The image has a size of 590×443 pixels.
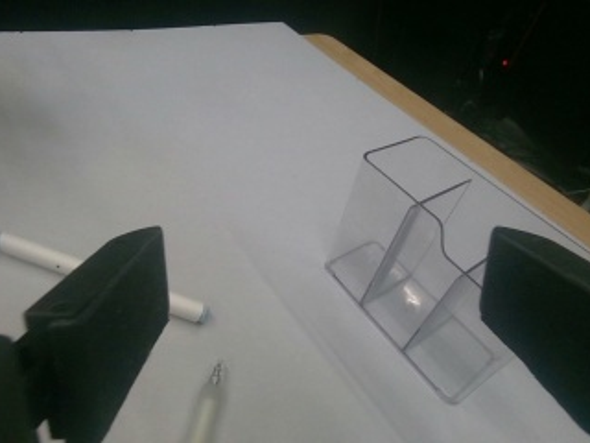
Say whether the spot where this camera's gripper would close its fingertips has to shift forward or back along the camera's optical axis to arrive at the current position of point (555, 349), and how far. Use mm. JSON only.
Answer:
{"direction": "back", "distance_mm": 36}

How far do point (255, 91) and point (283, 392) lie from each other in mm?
361

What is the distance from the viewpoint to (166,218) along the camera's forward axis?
306 millimetres

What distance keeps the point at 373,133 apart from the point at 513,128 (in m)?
1.882

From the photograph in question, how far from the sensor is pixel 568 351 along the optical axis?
0.074m

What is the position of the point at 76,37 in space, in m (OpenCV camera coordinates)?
(-0.273, -0.229, 0.488)

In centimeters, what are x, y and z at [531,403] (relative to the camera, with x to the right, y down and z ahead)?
(15.1, 11.6, 25.8)

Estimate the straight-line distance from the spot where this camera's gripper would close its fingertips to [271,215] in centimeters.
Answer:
22.3

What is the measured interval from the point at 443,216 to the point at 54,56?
0.455 m

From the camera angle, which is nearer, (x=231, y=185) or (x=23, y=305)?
(x=23, y=305)

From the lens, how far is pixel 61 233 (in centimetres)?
27.6

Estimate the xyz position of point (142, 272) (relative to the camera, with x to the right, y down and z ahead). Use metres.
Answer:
(-0.029, 0.010, 0.076)

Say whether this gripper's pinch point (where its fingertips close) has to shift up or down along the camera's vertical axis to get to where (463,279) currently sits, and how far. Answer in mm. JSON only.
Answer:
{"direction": "down", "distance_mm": 22}

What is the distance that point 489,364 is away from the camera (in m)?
0.249

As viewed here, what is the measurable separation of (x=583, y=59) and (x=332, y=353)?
6.573 feet

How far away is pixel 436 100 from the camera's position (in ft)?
5.848

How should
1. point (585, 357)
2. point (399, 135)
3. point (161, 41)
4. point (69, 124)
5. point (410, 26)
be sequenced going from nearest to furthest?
point (585, 357)
point (69, 124)
point (399, 135)
point (161, 41)
point (410, 26)

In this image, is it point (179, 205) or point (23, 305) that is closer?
point (23, 305)

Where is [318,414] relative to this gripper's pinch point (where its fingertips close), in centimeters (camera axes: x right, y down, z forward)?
(0.8, 10.2, 11.2)

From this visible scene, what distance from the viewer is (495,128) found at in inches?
83.70

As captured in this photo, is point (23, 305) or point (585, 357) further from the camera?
point (23, 305)

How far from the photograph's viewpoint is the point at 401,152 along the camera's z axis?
254 mm

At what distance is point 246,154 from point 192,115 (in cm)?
8.2

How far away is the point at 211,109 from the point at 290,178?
0.433 feet

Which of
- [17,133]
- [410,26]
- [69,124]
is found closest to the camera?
[17,133]

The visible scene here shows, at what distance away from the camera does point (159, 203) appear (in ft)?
1.037

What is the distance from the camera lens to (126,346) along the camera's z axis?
0.070m
